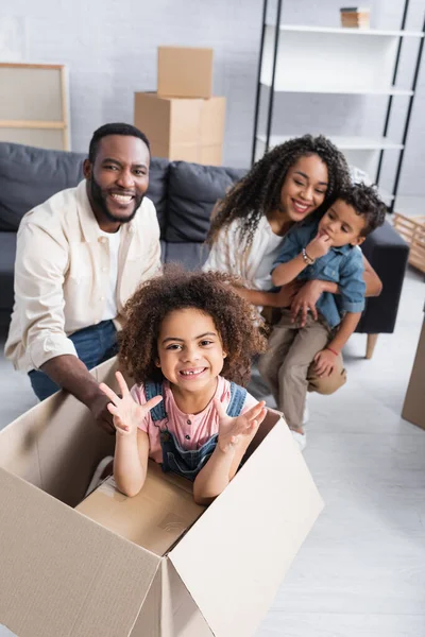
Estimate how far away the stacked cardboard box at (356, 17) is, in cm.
384.8
